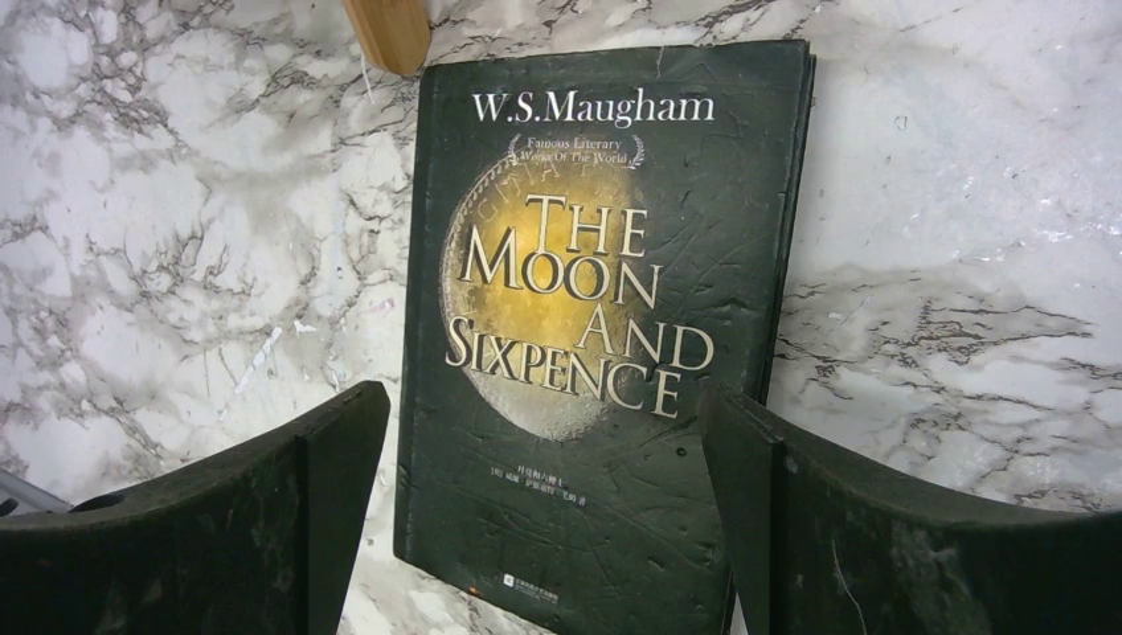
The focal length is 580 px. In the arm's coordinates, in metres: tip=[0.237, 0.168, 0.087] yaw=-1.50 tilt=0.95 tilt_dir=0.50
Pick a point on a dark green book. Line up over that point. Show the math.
Dark green book: at (609, 159)
Spot straight below the gripper: (626, 367)
Error right in the image ≈ -0.005 m
Error up in the image ≈ 0.072 m
Image right, in the arm's axes = (cos(yaw), sin(yaw)) = (cos(-1.50), sin(-1.50)) = (0.071, -0.997)
Image up, in the arm's axes = (-sin(yaw), cos(yaw)) = (0.997, 0.071)
Move = error right · image right + error up · image up = -0.005 · (0.071, -0.997) + 0.072 · (0.997, 0.071) = (0.071, 0.010) m
New position = tip + move = (0.237, 0.168) + (0.071, 0.010) = (0.308, 0.178) m
Distance to move = √(0.071² + 0.010²) = 0.072 m
Lined up before moving (within 0.02 m)? 0.072 ≥ 0.02, so no
